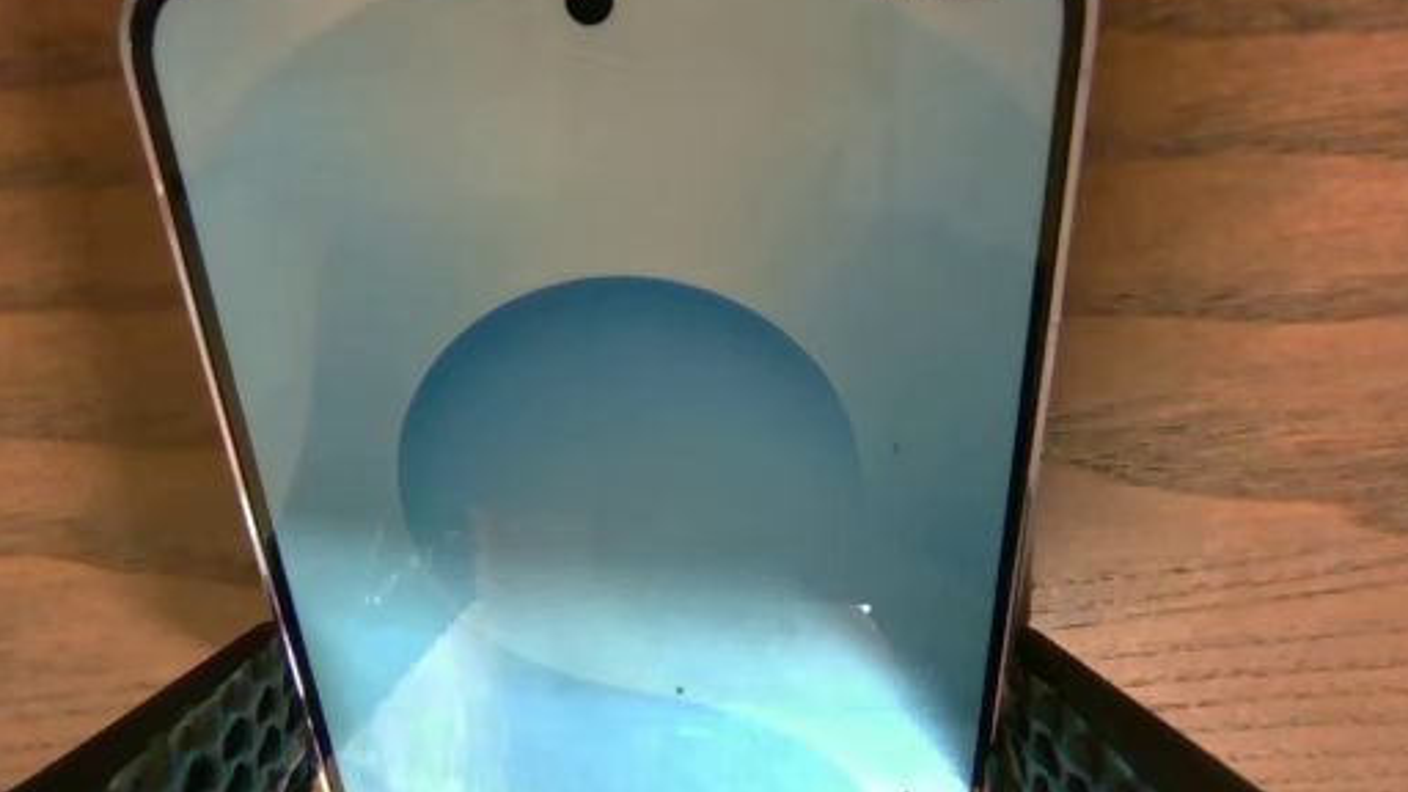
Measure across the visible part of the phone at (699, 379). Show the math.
Real size ≈ 7.3 cm
Edge pixels: (214, 396), (1050, 367)
Size in the image = √((1050 - 214)² + (396 - 367)²) = 837 px
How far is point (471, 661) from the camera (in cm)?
8.8
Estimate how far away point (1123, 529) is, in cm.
8.8
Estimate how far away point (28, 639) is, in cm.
9.8
